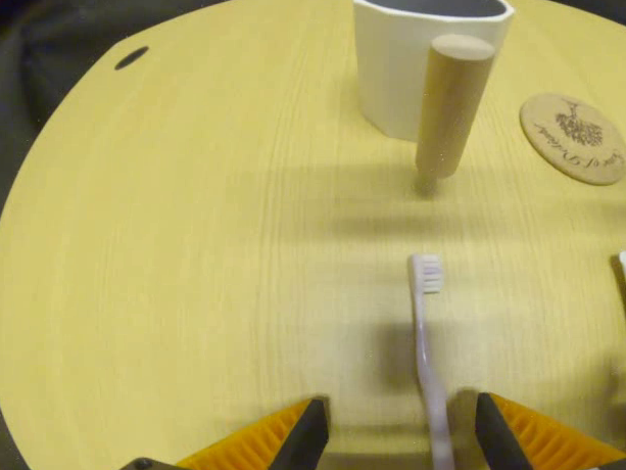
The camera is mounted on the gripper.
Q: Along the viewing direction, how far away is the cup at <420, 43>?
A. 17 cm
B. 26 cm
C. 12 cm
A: C
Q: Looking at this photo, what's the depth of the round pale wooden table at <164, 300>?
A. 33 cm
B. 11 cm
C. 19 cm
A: C
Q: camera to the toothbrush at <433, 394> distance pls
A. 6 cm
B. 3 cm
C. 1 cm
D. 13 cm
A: D
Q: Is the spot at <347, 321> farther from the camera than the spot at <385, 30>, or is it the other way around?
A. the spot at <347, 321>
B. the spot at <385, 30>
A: A
